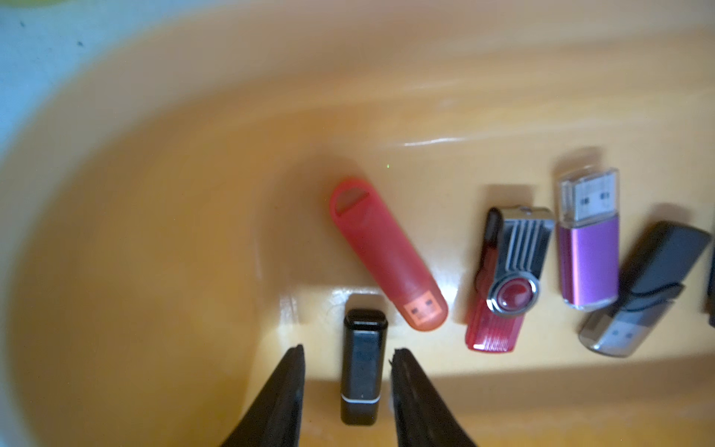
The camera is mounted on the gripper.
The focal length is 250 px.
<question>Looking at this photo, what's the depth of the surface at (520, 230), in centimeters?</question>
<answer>approx. 8.3 centimeters</answer>
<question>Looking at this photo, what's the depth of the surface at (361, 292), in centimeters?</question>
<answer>approx. 10.2 centimeters</answer>
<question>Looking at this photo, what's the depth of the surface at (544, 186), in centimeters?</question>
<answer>approx. 8.7 centimeters</answer>
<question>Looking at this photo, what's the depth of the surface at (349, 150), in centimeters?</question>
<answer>approx. 8.5 centimeters</answer>
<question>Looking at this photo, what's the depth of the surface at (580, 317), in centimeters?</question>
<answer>approx. 10.6 centimeters</answer>
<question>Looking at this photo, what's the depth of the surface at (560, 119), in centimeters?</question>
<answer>approx. 8.1 centimeters</answer>
